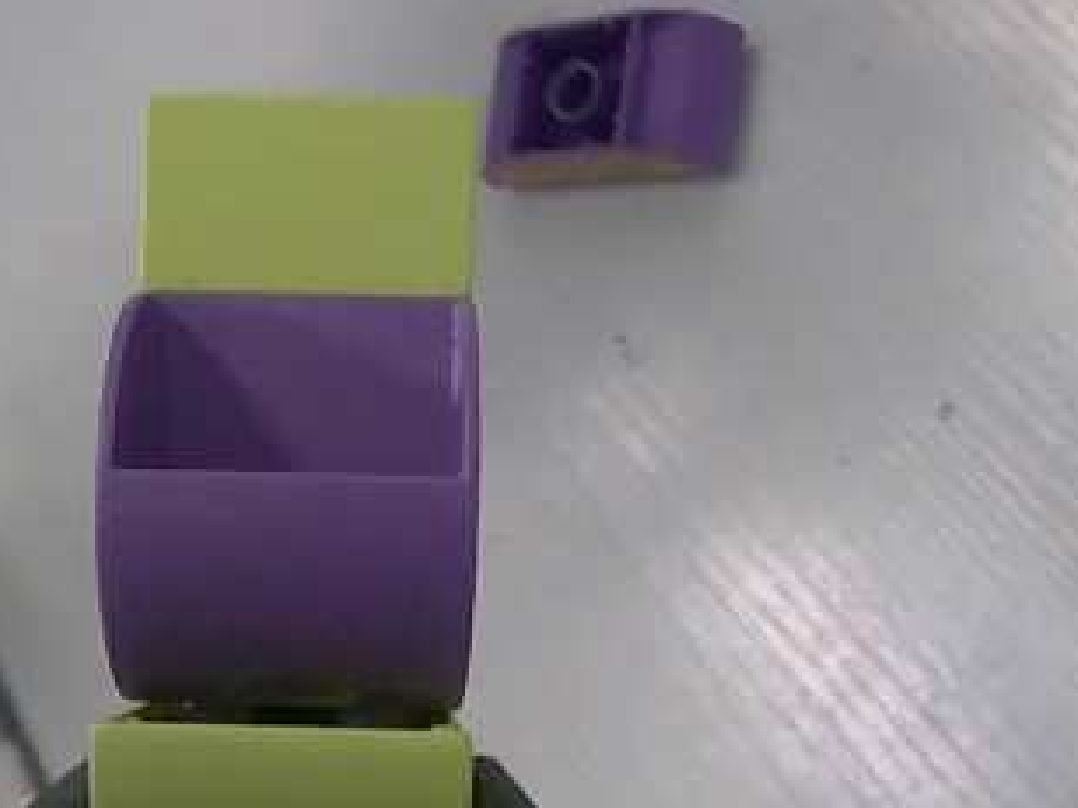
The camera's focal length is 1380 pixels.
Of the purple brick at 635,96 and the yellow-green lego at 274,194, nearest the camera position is the yellow-green lego.
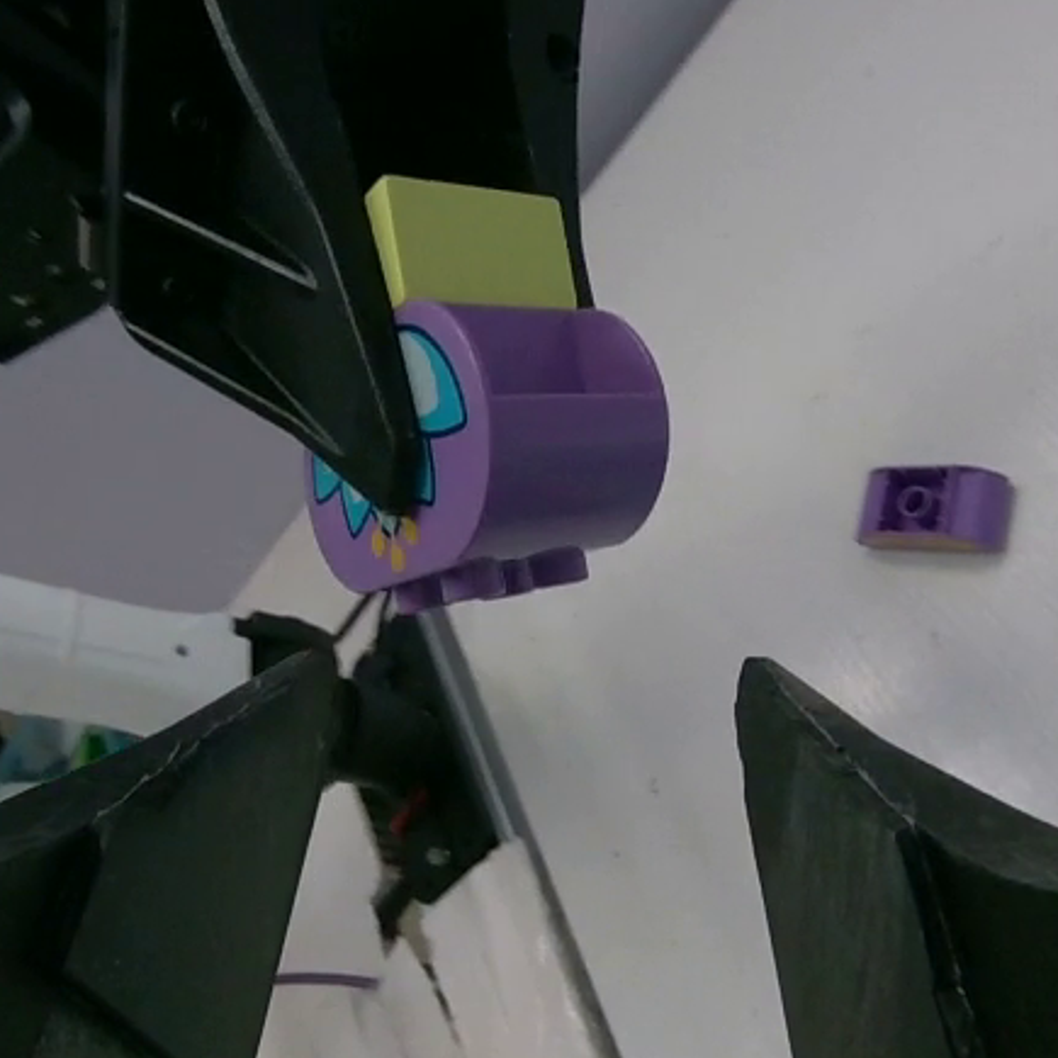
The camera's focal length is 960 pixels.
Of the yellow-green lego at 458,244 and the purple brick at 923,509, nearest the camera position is the yellow-green lego.
